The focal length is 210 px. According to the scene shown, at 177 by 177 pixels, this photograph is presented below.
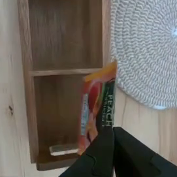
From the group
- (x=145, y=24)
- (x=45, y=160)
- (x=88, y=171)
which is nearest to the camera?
(x=88, y=171)

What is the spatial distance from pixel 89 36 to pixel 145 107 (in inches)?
4.71

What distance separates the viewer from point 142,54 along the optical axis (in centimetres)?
25.6

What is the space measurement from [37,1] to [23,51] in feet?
0.215

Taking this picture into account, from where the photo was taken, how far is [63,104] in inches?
9.29

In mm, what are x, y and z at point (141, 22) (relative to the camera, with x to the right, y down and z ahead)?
(62, -77, 249)

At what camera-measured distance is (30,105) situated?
0.605 feet

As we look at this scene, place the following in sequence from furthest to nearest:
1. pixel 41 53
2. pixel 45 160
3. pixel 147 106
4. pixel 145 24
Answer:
1. pixel 147 106
2. pixel 145 24
3. pixel 41 53
4. pixel 45 160

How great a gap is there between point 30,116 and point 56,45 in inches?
3.20

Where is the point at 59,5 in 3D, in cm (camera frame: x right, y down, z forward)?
(-3.0, -8.4, 21.9)

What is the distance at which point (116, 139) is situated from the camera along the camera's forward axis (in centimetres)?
8.9

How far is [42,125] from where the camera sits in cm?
23.2

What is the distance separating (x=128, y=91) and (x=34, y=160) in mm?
134

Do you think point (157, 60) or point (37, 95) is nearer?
point (37, 95)

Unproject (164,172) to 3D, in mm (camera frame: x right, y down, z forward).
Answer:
(22, 24, 60)

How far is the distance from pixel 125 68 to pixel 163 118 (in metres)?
0.094

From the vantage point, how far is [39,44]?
0.220 m

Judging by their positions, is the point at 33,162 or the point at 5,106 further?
the point at 5,106

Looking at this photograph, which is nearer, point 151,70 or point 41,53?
point 41,53

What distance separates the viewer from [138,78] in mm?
260

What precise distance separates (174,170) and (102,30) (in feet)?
0.511

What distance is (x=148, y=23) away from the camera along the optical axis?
0.252 m

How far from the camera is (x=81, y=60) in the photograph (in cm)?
23.3
